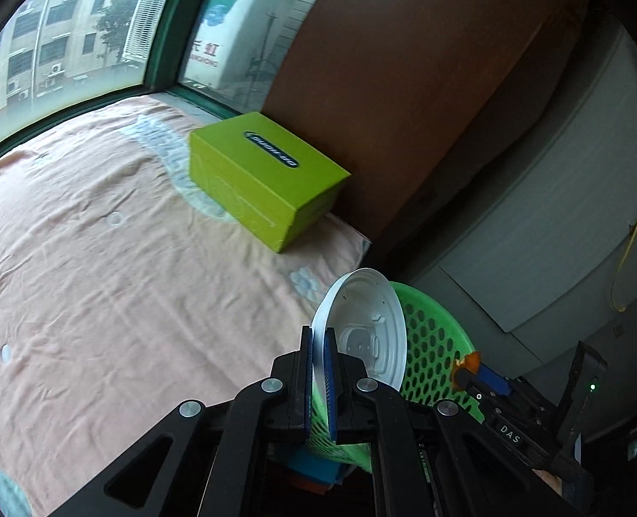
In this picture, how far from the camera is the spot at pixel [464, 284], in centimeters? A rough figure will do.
Approximately 67 cm.
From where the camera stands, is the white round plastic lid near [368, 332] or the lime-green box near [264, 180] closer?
Closer: the white round plastic lid
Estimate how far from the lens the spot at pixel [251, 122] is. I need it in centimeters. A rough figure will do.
Close to 38 cm.
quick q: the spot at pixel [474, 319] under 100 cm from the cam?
yes
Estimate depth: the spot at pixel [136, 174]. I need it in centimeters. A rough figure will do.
Estimated at 33 cm.
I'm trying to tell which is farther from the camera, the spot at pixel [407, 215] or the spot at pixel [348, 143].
It would be the spot at pixel [407, 215].
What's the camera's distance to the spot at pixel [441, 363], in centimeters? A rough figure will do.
Somewhere near 37 cm.
